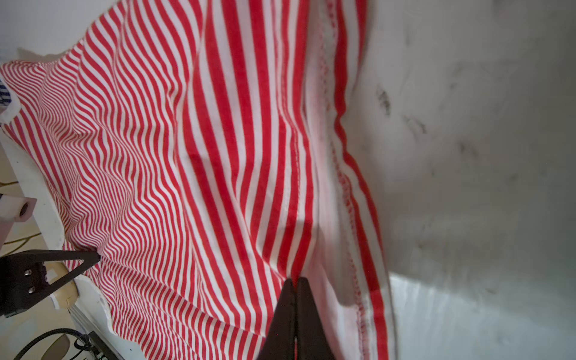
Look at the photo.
The point at x=123, y=189 lies at roughly one hundred ninety-eight millimetres from the camera.
The point at x=67, y=77 lies at roughly one hundred ninety millimetres from the camera.
The point at x=165, y=325 appears at a camera distance of two hundred twenty-two millimetres.
The point at x=197, y=289 has a depth from the camera of one hundred seventy-four millimetres.
The point at x=73, y=317 sits five hundred ninety-three millimetres from the camera.
Measured from the camera, the point at x=386, y=222 is eighty-six millimetres away.
